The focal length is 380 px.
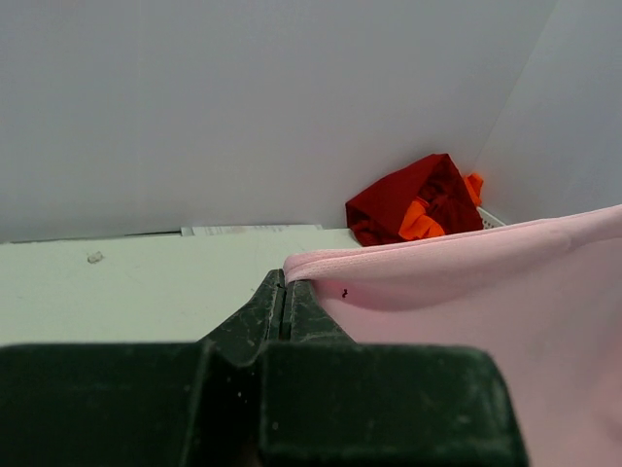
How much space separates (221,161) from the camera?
2.399 feet

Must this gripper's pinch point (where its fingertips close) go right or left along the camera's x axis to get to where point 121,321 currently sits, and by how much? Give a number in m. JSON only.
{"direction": "left", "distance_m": 0.254}

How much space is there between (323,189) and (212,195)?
25.0 cm

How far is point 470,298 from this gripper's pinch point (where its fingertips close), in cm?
9.2

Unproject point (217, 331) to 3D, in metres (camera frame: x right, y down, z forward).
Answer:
(-0.020, 0.022, 0.090)

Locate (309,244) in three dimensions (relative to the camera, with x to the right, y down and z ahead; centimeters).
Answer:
(1.3, 1.6, 81.8)

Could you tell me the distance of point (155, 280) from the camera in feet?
2.049

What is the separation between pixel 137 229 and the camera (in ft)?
2.435

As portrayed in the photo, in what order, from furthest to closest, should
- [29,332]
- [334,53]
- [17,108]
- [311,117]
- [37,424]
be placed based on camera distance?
[311,117]
[334,53]
[17,108]
[29,332]
[37,424]

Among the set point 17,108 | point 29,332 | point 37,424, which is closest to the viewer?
point 37,424

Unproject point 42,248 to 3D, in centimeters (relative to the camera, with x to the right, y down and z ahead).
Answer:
(-43.3, 1.9, 62.5)

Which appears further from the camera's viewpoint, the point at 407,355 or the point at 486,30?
the point at 486,30

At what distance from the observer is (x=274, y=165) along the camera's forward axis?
78.3 cm

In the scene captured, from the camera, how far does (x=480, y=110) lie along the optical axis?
909 mm

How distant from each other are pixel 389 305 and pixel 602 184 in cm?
82.5

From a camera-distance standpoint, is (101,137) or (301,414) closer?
(301,414)

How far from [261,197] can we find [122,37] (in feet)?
1.246

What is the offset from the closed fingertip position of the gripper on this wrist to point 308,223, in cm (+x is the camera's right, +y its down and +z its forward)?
(1.7, -5.0, 76.2)

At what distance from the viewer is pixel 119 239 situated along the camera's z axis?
68.7 centimetres

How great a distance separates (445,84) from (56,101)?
2.424ft

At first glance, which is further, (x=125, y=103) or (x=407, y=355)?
(x=125, y=103)

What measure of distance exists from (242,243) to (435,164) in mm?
479

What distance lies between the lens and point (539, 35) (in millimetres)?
846

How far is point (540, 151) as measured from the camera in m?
0.858

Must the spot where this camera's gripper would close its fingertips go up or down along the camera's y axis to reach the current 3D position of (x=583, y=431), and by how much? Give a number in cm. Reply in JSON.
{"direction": "down", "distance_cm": 11.3}

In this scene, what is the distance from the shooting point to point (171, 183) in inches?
28.21

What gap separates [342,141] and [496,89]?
405 mm
